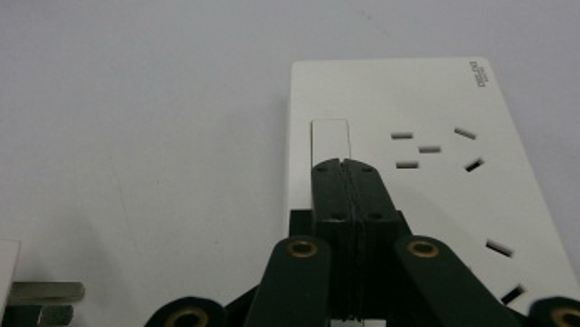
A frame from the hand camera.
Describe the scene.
A dark gripper with brass-coloured pivots reaches over a white socket panel with several slots and a rectangular switch. The panel lies on a plain pale surface. At the lower left, part of a white object with metal prongs is visible.
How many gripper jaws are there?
Two jaws
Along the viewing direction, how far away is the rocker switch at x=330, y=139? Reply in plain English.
In this image, the depth of the rocker switch at x=330, y=139 is roughly 13.2cm.
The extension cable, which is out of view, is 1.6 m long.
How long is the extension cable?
1.6 m
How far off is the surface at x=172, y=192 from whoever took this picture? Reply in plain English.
The z-distance from the camera to the surface at x=172, y=192 is 15.4cm.
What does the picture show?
It shows a black gripper positioned over a white electrical socket panel on a pale surface.
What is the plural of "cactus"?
The plural of "cactus" is "cacti" or "cactuses".
